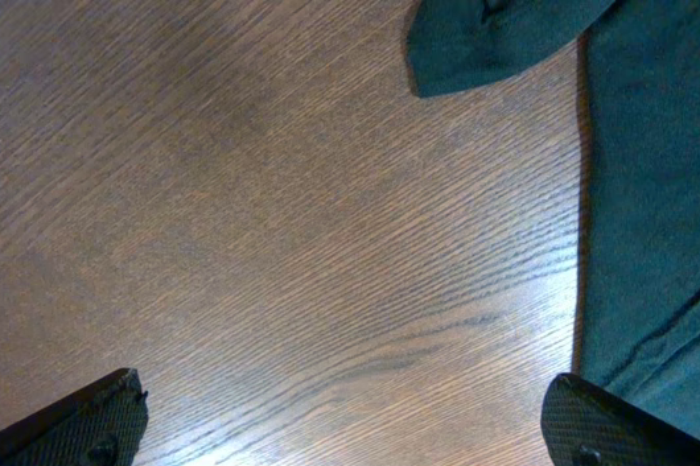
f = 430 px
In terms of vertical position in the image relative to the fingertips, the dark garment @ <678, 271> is further up.
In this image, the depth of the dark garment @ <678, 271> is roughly 20.4 cm.
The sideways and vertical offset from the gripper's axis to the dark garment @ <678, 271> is 16.0 cm to the right and 2.9 cm down.
